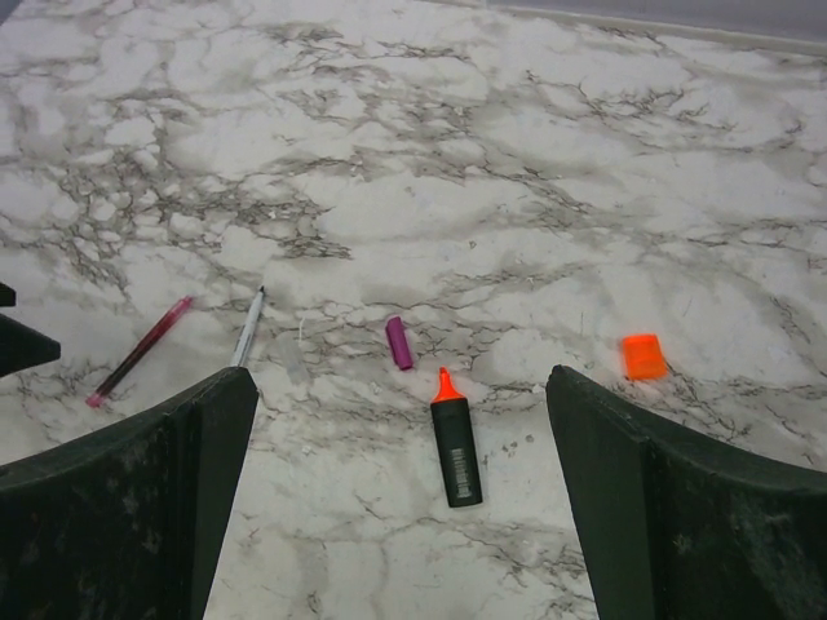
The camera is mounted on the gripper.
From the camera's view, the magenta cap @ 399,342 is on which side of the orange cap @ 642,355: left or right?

left

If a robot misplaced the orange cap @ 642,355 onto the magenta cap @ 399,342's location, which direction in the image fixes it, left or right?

right

